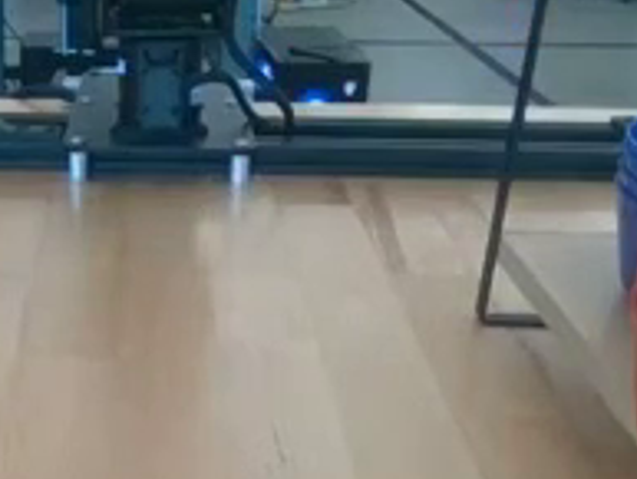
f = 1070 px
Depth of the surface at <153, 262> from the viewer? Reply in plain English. From the viewpoint of this photo, the surface at <153, 262> is 656 millimeters away.
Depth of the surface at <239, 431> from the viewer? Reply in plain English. From the viewpoint of this photo, the surface at <239, 431> is 473 millimeters away.
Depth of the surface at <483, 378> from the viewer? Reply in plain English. From the viewpoint of this photo, the surface at <483, 378> is 536 millimeters away.
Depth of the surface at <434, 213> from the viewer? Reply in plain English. From the viewpoint of this photo, the surface at <434, 213> is 759 millimeters away.
